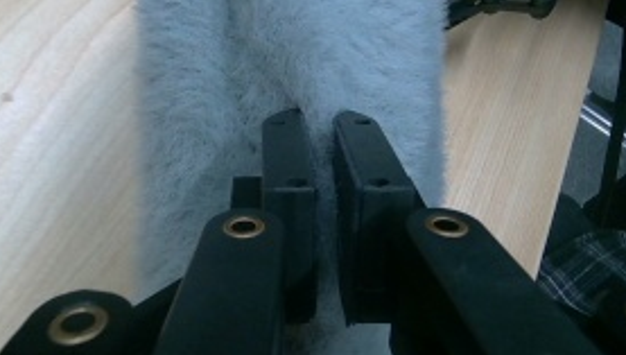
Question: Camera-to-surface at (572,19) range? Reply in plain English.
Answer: Approximately 32.2 cm.

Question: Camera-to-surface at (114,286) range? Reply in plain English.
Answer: Approximately 17.4 cm.

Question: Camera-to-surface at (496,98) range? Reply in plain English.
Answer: Approximately 27.2 cm.

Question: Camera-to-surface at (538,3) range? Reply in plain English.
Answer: Approximately 22.4 cm.

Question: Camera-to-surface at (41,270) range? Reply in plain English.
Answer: Approximately 16.8 cm.

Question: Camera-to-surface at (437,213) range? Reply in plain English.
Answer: Approximately 8.0 cm.

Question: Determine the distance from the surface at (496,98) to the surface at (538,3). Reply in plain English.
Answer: Somewhere around 6.0 cm.

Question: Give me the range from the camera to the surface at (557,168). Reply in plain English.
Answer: It's roughly 26.7 cm from the lens.

